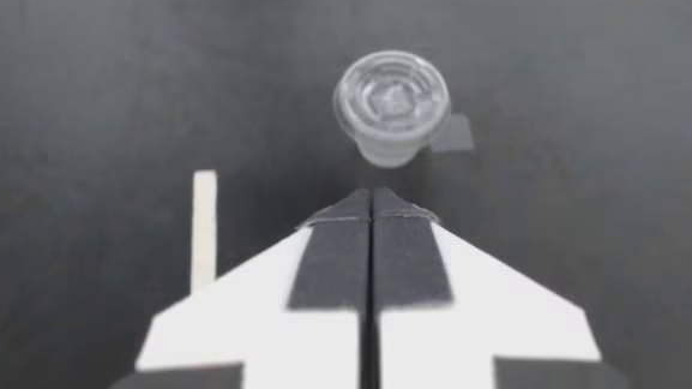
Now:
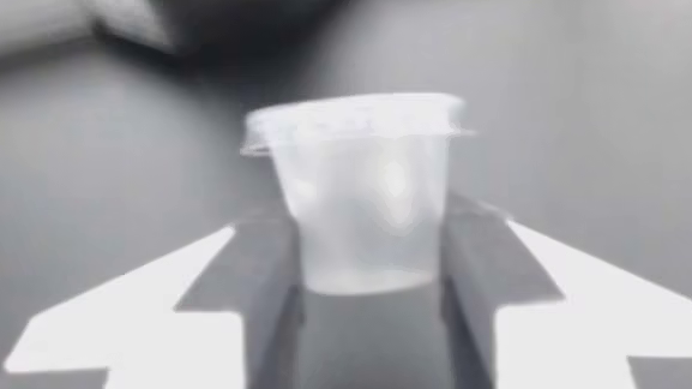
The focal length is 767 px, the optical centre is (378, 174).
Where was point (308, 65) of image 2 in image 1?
out of view
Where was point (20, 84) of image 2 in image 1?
out of view
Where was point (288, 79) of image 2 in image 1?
out of view
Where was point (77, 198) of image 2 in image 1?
out of view
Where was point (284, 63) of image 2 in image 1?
out of view
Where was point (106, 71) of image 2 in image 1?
out of view
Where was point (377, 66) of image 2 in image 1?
out of view
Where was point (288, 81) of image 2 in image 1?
out of view
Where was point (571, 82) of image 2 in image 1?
out of view
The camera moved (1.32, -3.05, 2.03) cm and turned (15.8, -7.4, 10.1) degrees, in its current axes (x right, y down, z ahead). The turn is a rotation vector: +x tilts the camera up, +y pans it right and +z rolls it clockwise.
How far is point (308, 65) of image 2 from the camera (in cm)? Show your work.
Same point in image 1: out of view, so can't triangulate
Estimated depth ≈ 47.4 cm
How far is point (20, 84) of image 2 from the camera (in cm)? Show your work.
Same point in image 1: out of view, so can't triangulate
Estimated depth ≈ 51.2 cm
